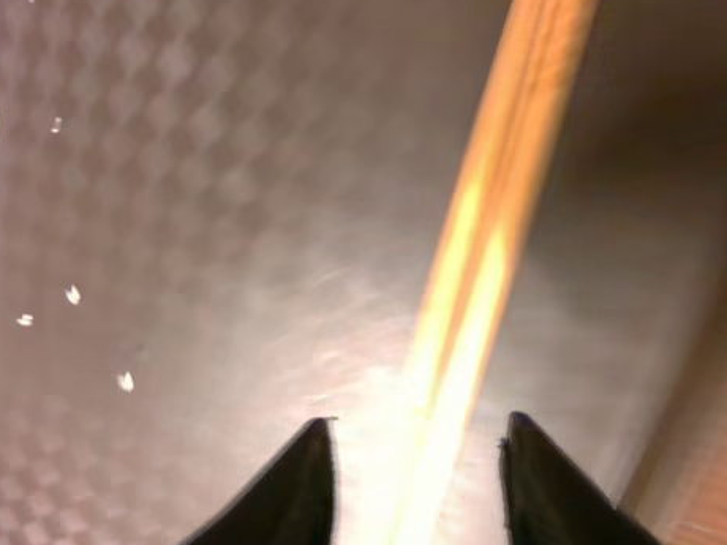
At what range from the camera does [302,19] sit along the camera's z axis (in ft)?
0.543

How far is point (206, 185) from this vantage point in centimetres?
18.6

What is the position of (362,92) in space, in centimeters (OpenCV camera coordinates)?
(0.0, -5.7, 16.3)

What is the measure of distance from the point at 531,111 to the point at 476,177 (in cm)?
2.5

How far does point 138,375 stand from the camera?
0.686 ft

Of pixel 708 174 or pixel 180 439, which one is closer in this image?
pixel 708 174

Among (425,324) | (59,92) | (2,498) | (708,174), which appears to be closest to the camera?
(708,174)

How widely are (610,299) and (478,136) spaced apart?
6.3cm

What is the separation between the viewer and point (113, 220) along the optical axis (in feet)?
0.661

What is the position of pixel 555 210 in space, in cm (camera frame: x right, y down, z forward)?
(5.8, -1.8, 14.9)

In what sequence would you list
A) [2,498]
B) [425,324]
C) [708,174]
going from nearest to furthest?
[708,174] < [425,324] < [2,498]

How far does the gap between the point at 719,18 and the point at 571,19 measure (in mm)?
38

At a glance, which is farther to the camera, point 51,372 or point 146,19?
point 51,372

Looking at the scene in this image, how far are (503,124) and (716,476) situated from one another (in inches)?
4.96

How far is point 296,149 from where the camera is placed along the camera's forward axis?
0.568 feet

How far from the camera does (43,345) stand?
22.3cm

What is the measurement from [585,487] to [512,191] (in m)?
0.100

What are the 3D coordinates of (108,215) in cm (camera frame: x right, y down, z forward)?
(-9.5, -2.1, 20.2)

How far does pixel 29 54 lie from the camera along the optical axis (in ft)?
0.661

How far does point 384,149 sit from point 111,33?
109 mm

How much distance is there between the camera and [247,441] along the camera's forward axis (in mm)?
198

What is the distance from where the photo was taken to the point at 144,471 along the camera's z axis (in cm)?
21.6

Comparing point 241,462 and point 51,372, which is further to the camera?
point 51,372
